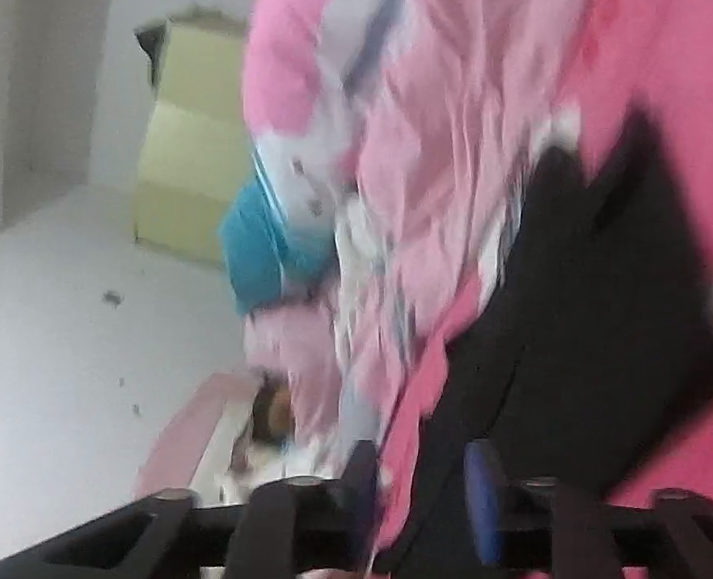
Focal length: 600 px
Input: Depth to the spot at (47, 434), please.
Output: Seen from the camera, the spot at (47, 434) lies at a depth of 1.8 meters.
Input: What depth would a depth sensor at the camera report for the crumpled pink patterned bedding near (430, 80)?
Output: Looking through the camera, the crumpled pink patterned bedding near (430, 80) is about 0.7 meters away.
Input: Find the distance between the pale yellow box near (187, 136) and the camera.
Output: The image puts the pale yellow box near (187, 136) at a depth of 2.5 meters.
Input: the depth at the spot at (112, 454)?
Output: In camera coordinates, the spot at (112, 454) has a depth of 1.8 meters.
Input: In terms of distance to the camera, which is greater: the spot at (74, 2) or the spot at (612, 216)?
Output: Of the two, the spot at (74, 2) and the spot at (612, 216), the farther is the spot at (74, 2).
Input: What depth would a depth sensor at the camera report for the spot at (418, 530)?
Output: From the lens, the spot at (418, 530) is about 0.5 meters away.
